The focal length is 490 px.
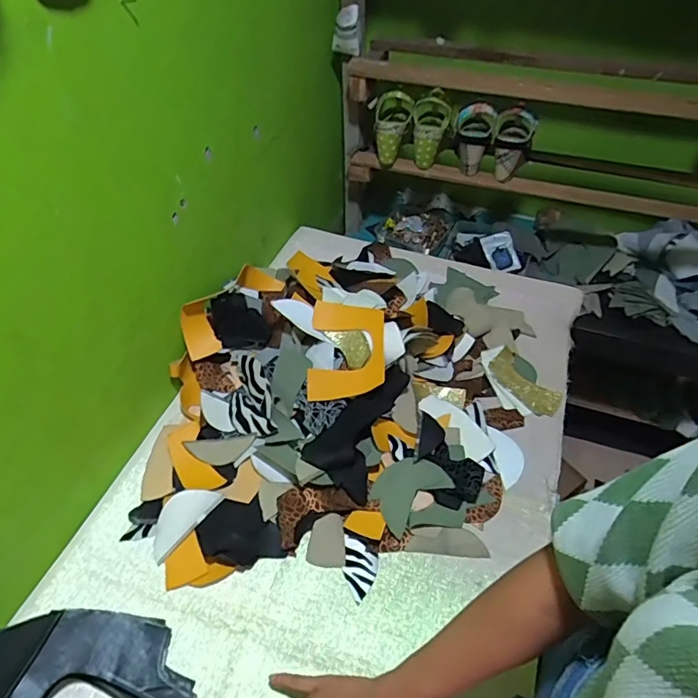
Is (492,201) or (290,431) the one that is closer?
(290,431)

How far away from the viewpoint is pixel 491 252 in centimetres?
113.4

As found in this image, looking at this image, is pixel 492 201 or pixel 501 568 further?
pixel 492 201

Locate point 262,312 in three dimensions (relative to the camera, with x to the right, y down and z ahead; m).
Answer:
(-0.139, -0.059, 0.789)

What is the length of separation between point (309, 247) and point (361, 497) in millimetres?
569

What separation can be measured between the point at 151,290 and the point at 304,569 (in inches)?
18.01

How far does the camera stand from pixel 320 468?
66.7cm

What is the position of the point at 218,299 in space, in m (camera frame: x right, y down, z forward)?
(-0.204, -0.077, 0.771)

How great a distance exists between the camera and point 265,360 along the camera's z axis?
2.530 ft

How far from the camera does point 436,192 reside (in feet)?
4.494

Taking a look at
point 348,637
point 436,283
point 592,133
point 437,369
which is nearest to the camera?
point 348,637

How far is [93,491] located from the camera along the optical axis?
2.192ft

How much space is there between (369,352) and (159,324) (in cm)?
33.2

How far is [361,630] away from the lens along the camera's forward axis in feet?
1.913

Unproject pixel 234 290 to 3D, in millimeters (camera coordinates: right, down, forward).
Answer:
(-181, -92, 779)

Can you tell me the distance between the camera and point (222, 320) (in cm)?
78.2

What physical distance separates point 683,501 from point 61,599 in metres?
0.659

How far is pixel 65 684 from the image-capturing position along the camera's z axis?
1.740ft

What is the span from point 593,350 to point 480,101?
58.9 centimetres

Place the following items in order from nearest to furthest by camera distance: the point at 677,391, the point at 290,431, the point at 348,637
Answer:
the point at 348,637, the point at 290,431, the point at 677,391

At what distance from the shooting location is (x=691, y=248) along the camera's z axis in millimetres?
1131

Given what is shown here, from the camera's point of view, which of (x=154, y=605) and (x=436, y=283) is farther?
(x=436, y=283)

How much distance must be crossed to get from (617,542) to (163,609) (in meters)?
0.518
